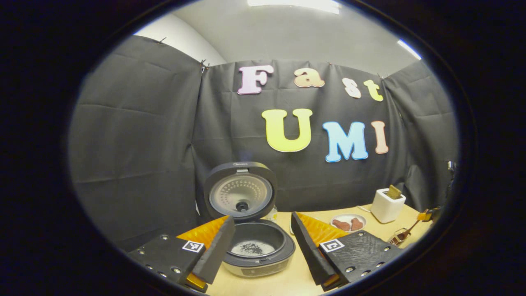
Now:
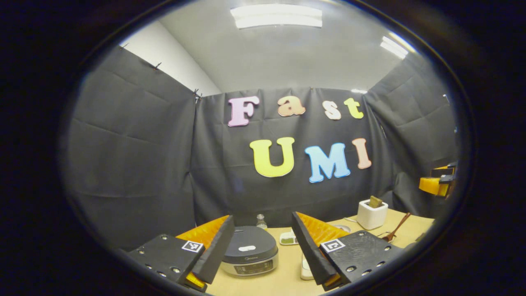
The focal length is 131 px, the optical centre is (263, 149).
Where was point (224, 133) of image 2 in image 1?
[233, 101]
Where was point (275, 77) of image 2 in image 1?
[289, 53]
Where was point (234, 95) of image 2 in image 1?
[245, 64]
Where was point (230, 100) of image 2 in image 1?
[241, 68]
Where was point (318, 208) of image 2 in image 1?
[332, 191]
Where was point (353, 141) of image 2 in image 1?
[373, 123]
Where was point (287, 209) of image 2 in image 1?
[299, 190]
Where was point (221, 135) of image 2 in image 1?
[230, 103]
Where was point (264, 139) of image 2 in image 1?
[278, 108]
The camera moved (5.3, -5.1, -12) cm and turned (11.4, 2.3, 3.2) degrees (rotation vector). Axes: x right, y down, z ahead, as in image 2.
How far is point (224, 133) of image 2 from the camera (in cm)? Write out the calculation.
In image 1: (233, 101)
Lens distortion: too large to triangulate
Estimated depth ≈ 110.3 cm
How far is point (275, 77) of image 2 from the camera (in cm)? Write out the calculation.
In image 1: (289, 53)
Lens distortion: too large to triangulate
Estimated depth ≈ 279.4 cm
